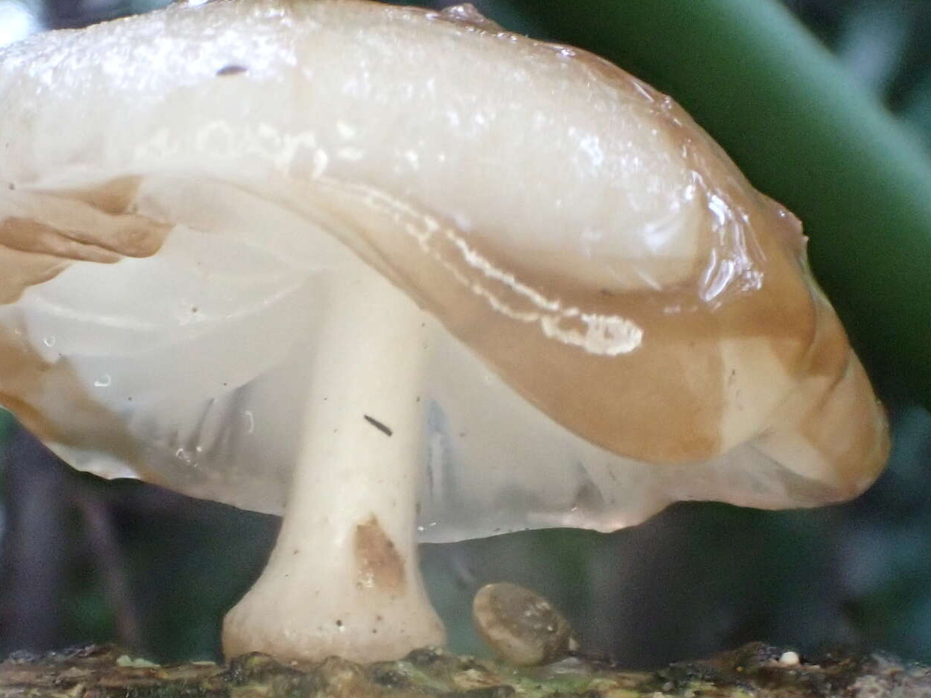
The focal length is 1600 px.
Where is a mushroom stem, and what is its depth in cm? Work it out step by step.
Position in the image: (351, 493)
Edges: (326, 656), (382, 278)
Size in the image = sqrt((382 - 326)**2 + (656 - 278)**2) = 382 px
Actual size ~ 1.9 cm
Depth = focal length * actual size / size in the image = 1600 * 1.9 / 382 = 8.0 cm
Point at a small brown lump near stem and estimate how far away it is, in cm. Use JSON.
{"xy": [520, 625], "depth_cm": 7.6}
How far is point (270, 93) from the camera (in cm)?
6.2
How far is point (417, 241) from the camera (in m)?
0.064
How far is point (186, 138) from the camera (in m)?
0.062
